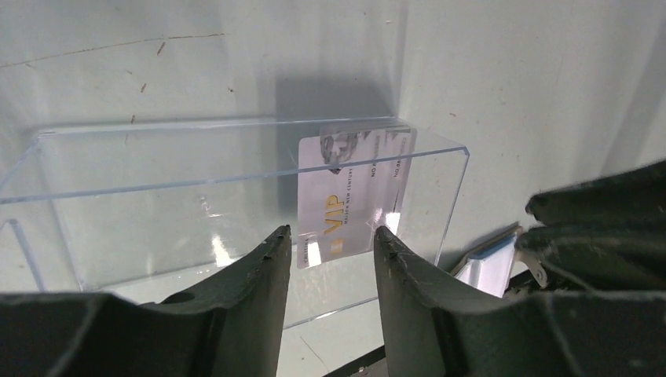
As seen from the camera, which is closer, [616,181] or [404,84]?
[616,181]

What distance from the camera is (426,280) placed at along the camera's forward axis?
85 mm

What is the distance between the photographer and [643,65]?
0.345m

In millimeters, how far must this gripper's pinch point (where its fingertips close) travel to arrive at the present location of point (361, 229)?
76

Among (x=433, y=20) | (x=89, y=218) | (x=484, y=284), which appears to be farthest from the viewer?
(x=484, y=284)

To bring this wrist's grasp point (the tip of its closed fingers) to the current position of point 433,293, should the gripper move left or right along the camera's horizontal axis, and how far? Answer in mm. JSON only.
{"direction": "right", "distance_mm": 23}

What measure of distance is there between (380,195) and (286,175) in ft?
0.200

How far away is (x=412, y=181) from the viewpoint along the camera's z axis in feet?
0.862

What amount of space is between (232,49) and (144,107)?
0.162ft

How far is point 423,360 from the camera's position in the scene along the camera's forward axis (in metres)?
0.063

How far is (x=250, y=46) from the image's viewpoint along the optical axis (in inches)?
6.50

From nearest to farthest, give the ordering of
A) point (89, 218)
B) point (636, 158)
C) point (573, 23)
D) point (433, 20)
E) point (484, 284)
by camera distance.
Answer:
1. point (89, 218)
2. point (433, 20)
3. point (573, 23)
4. point (484, 284)
5. point (636, 158)

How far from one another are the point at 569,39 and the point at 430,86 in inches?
5.65

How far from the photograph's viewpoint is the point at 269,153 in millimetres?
196

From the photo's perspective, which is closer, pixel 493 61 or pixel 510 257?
pixel 493 61

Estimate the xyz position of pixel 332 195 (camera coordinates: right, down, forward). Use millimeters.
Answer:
(-2, 4, 197)

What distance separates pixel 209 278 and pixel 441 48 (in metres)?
0.202

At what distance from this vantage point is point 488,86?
0.255m

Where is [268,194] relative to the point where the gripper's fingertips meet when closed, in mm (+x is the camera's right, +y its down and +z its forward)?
(-39, -16, 59)

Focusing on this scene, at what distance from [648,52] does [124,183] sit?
18.58 inches

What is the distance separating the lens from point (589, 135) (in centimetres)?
36.0

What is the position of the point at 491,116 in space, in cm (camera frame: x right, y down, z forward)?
(12.6, -5.8, 27.2)

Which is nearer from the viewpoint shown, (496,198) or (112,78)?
(112,78)

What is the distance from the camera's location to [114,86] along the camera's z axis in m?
0.147

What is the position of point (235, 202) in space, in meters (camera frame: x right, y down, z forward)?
(-0.059, 0.008, 0.199)

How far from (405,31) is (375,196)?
3.99 inches

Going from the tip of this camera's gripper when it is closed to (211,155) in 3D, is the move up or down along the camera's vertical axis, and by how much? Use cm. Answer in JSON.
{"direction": "up", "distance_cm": 3.7}
